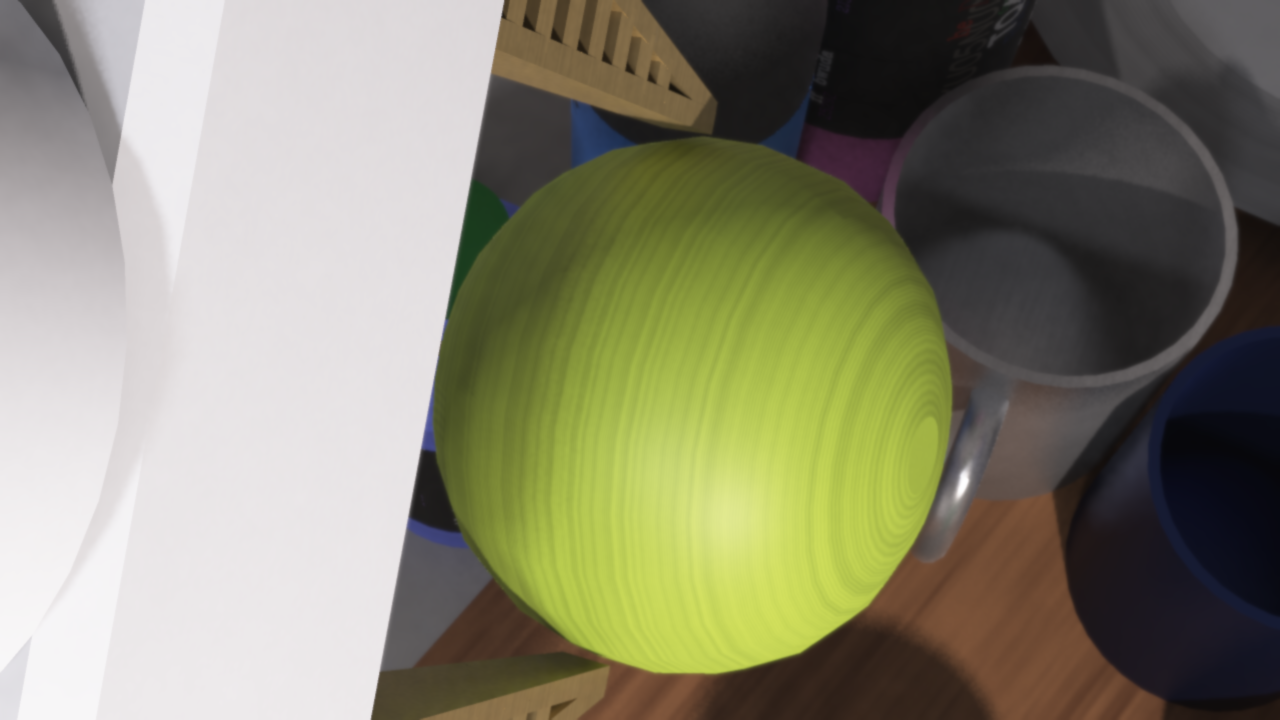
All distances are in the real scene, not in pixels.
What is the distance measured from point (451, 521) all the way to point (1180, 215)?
211 mm

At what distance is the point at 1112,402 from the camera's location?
486mm

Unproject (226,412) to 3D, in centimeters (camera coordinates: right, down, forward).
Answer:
(-3.3, 0.4, 15.5)

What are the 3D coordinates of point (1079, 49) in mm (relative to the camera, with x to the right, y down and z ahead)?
(133, -94, 586)

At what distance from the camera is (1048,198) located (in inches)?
22.16

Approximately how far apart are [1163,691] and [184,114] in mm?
436

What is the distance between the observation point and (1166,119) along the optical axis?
499 mm

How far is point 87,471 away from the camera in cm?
13.8

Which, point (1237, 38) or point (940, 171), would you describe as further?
point (1237, 38)

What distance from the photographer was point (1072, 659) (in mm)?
538

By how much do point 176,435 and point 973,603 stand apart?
0.42 metres

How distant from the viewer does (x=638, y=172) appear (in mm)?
266

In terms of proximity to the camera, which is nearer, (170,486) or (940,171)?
(170,486)

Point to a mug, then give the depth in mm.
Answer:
[1055,270], 578 mm

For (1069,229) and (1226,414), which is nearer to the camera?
(1226,414)

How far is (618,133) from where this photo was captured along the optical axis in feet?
1.53

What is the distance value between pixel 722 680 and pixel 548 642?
0.05 m

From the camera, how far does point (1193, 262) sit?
51.3cm
